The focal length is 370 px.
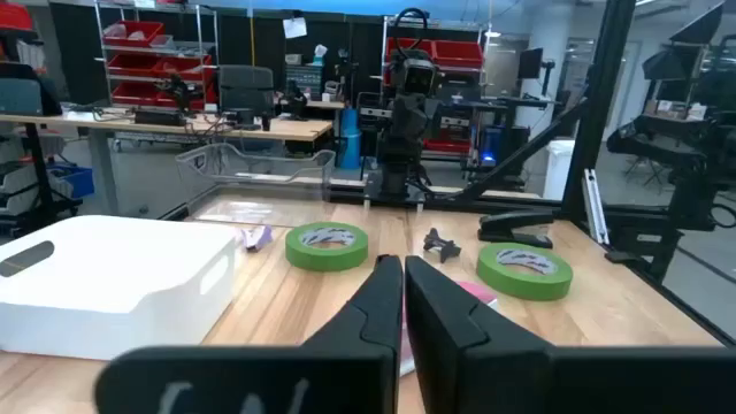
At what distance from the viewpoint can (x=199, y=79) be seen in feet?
15.066

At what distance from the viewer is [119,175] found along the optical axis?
12.048 ft

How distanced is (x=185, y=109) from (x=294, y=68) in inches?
98.72

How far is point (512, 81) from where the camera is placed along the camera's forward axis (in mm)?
4287

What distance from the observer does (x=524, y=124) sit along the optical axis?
12.968ft

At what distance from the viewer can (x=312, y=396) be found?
3.5 cm

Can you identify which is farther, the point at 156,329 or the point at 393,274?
the point at 156,329

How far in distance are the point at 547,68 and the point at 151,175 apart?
4278 millimetres

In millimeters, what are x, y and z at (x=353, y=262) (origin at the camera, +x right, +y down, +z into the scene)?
(-24, 72, 512)

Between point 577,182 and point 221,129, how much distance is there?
6.055 feet

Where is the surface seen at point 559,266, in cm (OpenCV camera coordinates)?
(25.6, 7.6, 50.2)

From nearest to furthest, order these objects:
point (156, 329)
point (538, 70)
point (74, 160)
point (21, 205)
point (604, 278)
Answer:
point (156, 329)
point (604, 278)
point (21, 205)
point (74, 160)
point (538, 70)

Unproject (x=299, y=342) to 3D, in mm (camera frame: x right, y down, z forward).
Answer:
(-70, 129, 364)

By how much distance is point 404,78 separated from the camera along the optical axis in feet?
1.931

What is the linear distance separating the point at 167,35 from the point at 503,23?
4125 mm

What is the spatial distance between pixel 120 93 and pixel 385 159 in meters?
5.237

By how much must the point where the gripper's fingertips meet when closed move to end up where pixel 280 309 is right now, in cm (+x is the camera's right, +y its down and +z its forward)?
(-11.1, 9.1, 30.2)

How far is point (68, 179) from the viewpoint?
9.347 ft

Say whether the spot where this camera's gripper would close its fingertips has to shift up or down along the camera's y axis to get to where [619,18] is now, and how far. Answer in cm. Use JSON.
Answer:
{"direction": "up", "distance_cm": 34.5}

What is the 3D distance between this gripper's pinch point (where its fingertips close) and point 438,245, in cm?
47.3

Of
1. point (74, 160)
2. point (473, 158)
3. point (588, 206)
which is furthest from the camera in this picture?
point (473, 158)

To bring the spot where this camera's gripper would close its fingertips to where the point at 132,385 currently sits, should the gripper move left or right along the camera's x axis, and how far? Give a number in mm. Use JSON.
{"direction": "left", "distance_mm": 32}

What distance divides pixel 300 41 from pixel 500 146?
2788mm

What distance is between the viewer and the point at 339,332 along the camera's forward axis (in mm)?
63

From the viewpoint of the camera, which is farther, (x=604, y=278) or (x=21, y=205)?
(x=21, y=205)

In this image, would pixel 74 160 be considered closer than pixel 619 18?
No

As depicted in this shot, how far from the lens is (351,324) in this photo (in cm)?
6.6
